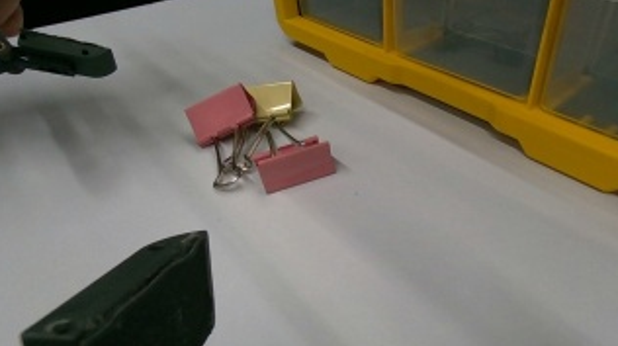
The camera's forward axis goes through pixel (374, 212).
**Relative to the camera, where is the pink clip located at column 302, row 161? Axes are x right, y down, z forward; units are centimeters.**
(-4.1, -2.9, 24.0)

